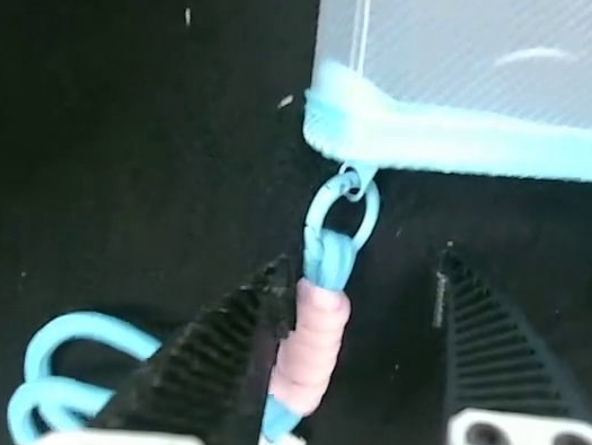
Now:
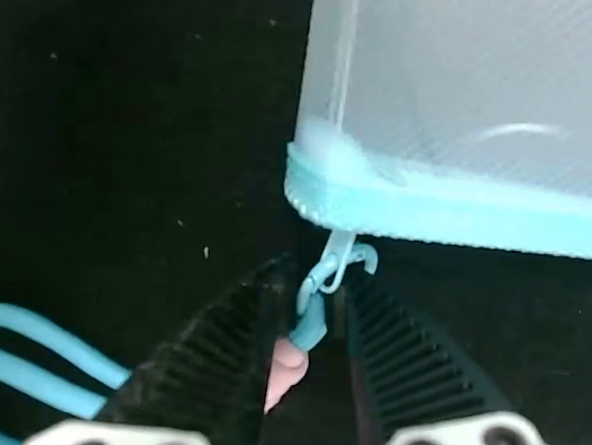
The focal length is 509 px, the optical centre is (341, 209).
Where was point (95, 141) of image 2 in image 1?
out of view
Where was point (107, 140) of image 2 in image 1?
out of view
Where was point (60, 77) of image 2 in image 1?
out of view
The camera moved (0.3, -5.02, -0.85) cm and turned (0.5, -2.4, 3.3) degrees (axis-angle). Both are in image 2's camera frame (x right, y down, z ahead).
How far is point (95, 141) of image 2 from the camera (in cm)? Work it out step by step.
Same point in image 1: out of view, so can't triangulate
Depth by eye ≈ 11.8 cm
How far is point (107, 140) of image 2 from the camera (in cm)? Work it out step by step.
Same point in image 1: out of view, so can't triangulate
Depth by eye ≈ 11.8 cm
